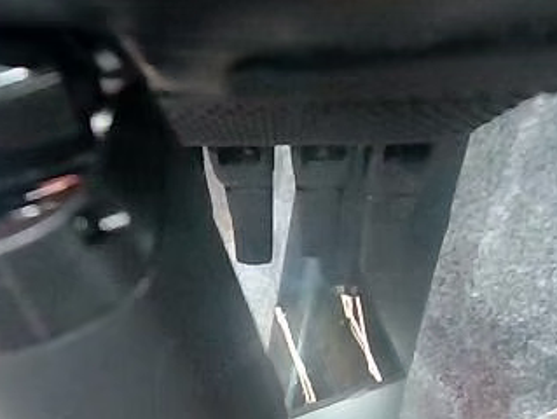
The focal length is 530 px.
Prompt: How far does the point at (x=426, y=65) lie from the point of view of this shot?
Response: 6.0 centimeters

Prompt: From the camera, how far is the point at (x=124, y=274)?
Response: 6.5 centimeters

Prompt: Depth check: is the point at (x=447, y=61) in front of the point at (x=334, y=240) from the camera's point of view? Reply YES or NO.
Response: YES

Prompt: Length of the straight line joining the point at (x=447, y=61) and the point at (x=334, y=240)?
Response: 7.5 centimeters

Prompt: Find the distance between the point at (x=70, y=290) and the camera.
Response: 6.0 centimeters

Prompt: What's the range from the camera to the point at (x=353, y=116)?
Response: 7.4 centimeters

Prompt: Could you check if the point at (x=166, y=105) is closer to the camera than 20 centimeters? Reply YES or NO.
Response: YES

